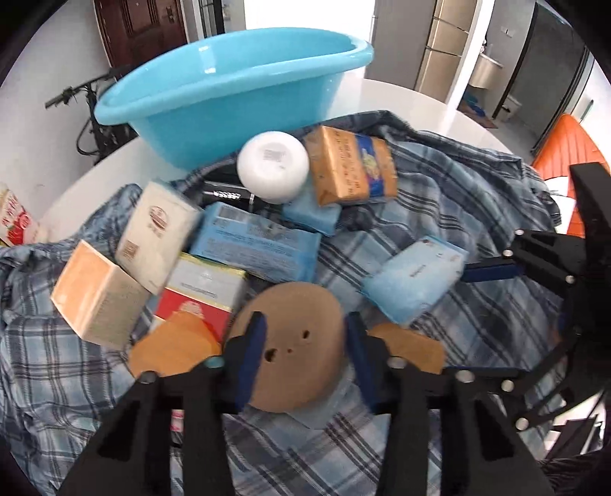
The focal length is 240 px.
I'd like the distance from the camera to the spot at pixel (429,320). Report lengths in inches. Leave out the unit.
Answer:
6.4
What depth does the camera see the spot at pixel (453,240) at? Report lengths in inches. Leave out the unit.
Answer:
7.1
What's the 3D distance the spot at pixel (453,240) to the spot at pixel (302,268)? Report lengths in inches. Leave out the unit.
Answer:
5.4
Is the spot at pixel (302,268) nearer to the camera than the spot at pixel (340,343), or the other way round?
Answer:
spot at pixel (340,343)
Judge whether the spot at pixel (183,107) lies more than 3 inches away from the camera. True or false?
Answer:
true
